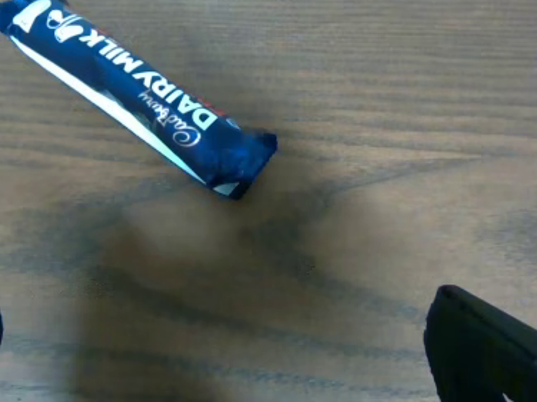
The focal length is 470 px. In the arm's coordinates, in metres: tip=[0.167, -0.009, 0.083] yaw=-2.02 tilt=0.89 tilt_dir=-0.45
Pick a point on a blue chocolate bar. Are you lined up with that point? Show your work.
Blue chocolate bar: at (221, 152)
Where the gripper would land if lowered straight down: (205, 334)
Error right in the image ≈ 0.005 m
Error up in the image ≈ 0.068 m
Image right, in the arm's axes = (cos(yaw), sin(yaw)) = (cos(-2.02), sin(-2.02)) = (-0.434, -0.901)
Image up, in the arm's axes = (-sin(yaw), cos(yaw)) = (0.901, -0.434)
Move = error right × image right + error up × image up = 0.005 × (-0.434, -0.901) + 0.068 × (0.901, -0.434) = (0.059, -0.034) m
Target = tip + move = (0.167, -0.009) + (0.059, -0.034) = (0.226, -0.043) m
Length of the move = √(0.059² + (-0.034)²) = 0.068 m
Lined up (within 0.02 m)? 0.068 ≥ 0.02, so no
